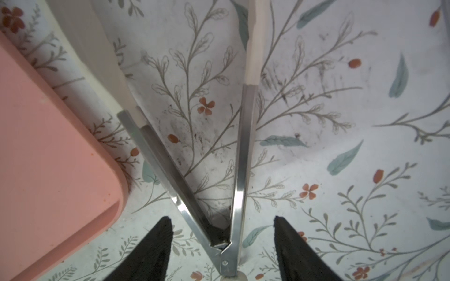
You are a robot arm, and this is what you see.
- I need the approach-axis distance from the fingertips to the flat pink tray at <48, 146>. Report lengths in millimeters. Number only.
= 39
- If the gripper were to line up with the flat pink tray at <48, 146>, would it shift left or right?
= left
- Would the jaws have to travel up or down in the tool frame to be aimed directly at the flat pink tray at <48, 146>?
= up
